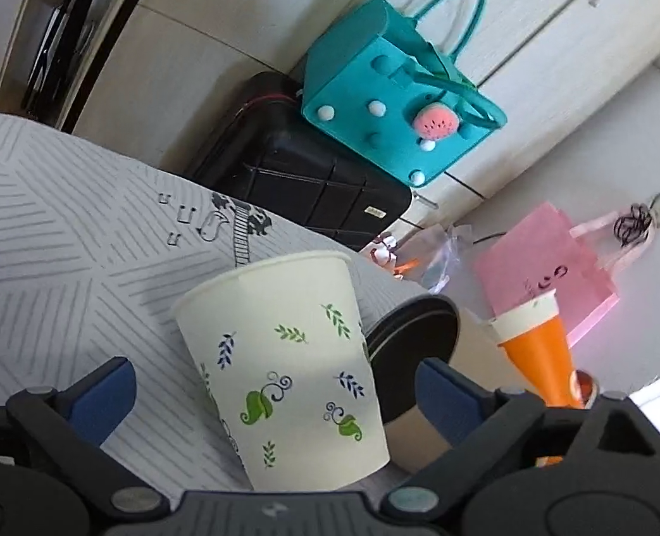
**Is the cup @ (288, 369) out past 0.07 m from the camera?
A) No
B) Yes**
B)

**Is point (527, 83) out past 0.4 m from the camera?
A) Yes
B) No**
A)

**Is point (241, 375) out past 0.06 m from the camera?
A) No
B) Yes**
B)

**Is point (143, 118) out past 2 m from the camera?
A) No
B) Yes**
A)

